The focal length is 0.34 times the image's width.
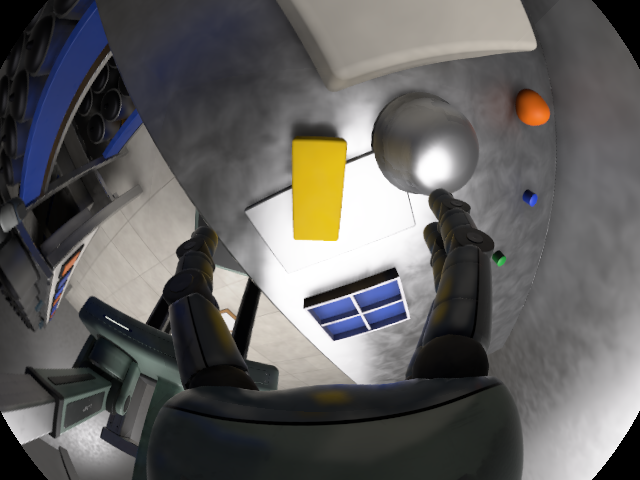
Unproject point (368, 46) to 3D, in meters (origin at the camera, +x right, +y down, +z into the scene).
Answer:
(0.033, -0.131, 0.104)

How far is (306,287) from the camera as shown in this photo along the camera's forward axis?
0.390m

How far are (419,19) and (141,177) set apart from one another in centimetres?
167.0

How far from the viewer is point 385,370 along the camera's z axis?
2.072 ft

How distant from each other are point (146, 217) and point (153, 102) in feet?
4.970

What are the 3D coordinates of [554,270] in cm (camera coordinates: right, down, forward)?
(63.6, 8.3, 34.2)

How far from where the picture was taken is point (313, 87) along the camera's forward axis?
215mm

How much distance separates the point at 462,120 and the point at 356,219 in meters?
0.189

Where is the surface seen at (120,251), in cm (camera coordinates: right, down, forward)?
(-187.3, 10.8, 144.7)

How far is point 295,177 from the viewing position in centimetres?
23.7

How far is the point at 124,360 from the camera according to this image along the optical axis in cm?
34.2

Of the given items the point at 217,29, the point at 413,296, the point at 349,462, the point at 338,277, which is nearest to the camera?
the point at 349,462

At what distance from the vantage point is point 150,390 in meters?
3.127

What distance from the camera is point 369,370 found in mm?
621

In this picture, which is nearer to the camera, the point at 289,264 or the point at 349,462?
the point at 349,462

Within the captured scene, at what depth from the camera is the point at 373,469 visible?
0.052 feet

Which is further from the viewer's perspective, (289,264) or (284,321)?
(284,321)

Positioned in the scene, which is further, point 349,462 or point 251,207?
point 251,207

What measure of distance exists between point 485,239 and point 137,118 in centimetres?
133.0

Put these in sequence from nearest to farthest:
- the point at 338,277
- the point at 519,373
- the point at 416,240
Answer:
the point at 416,240 < the point at 338,277 < the point at 519,373

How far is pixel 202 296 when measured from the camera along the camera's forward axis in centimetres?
7.4

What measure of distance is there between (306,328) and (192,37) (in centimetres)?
56.8

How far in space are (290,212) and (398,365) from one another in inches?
24.99
